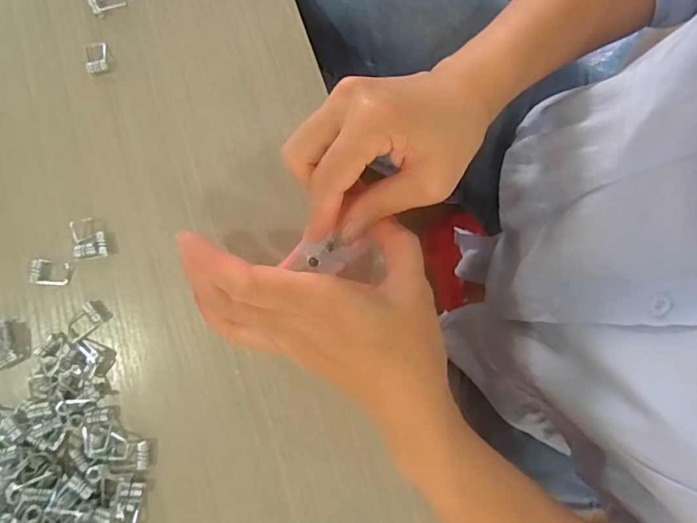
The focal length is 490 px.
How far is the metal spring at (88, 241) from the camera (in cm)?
29.9
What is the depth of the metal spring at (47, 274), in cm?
29.5
